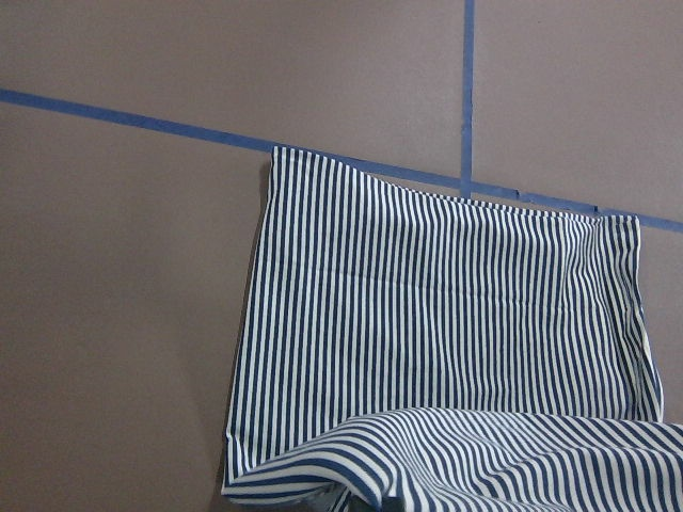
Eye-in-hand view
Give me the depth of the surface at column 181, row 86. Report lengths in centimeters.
~39.2 cm

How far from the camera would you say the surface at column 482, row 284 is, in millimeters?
~403 mm

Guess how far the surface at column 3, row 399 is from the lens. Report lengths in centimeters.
~31.7 cm

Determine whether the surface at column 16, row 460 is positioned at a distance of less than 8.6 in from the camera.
no

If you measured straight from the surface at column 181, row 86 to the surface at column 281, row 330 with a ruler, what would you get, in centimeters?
~20.7 cm

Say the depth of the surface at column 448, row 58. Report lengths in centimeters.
~45.3 cm

